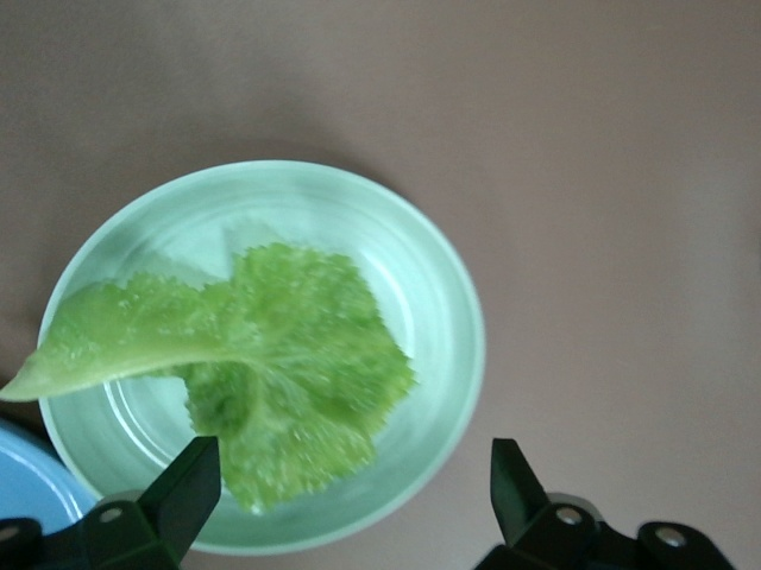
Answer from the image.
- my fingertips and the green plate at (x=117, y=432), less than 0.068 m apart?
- no
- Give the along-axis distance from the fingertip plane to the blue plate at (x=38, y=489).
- 46 mm
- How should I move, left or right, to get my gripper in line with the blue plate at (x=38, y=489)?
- left
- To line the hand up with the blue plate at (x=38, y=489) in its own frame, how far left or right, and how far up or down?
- left 151 mm, then down 35 mm
